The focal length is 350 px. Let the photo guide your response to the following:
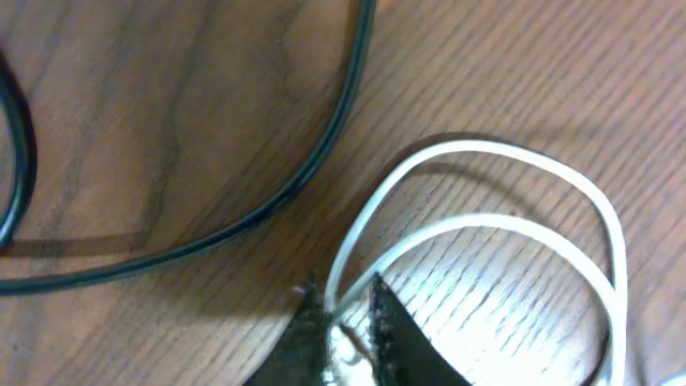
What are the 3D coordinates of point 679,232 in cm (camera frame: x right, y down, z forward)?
(11.1, 1.3, 11.3)

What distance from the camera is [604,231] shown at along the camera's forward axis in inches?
4.41

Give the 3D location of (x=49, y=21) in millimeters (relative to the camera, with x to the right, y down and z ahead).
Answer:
(-81, -48, 97)

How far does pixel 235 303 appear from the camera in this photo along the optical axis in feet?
0.353

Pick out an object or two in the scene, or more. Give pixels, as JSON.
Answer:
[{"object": "white cable", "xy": [488, 219]}]

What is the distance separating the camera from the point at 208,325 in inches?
4.27

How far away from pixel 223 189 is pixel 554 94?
0.105 m

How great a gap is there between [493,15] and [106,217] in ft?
0.427

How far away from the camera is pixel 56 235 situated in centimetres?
10.3

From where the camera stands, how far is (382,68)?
103 millimetres

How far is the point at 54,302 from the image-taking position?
10.5 cm

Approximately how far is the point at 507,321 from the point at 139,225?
0.119 meters

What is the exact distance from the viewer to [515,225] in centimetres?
10.9

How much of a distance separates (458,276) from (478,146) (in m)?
0.041

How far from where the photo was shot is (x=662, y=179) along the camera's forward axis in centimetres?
11.1
